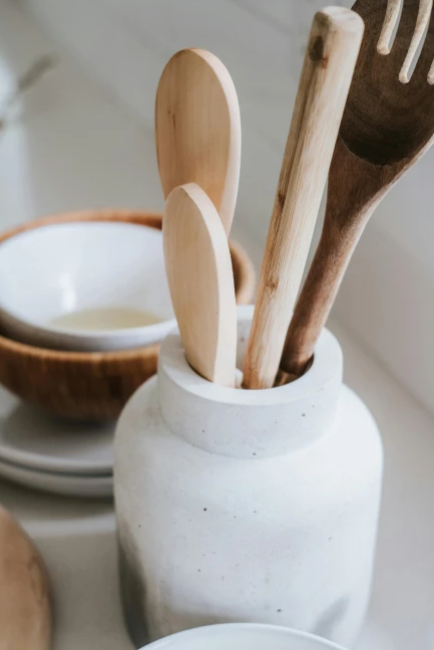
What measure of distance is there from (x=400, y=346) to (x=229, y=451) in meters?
0.27

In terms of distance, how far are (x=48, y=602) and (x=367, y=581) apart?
0.16 m

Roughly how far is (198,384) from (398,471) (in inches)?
9.2

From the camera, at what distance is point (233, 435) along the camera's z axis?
0.33 m

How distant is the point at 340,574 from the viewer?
360 millimetres

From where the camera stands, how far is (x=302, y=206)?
0.28m

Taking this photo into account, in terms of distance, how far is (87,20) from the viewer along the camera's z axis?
1.13 m

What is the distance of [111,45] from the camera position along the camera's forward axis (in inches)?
41.7

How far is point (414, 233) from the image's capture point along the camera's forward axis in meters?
0.53

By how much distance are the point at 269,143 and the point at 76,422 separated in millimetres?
313

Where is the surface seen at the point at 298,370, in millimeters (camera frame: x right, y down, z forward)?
(36, 20, 361)

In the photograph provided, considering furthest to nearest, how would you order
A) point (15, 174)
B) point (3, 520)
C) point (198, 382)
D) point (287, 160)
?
point (15, 174) > point (3, 520) > point (198, 382) > point (287, 160)

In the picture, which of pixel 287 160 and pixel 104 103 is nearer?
pixel 287 160

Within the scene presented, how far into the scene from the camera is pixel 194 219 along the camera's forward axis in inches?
11.6

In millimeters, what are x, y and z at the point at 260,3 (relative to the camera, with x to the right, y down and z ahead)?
(36, -272, 694)

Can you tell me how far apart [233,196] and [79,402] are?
0.19 metres

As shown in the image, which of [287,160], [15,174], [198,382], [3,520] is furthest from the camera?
[15,174]

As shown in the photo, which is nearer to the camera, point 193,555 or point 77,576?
point 193,555

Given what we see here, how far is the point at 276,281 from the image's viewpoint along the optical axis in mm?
306

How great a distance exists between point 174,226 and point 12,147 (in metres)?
0.75

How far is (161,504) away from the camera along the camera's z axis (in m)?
0.34

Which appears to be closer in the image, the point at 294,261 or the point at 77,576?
the point at 294,261

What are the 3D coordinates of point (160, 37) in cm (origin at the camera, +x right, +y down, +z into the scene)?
(-6, -32, 92)
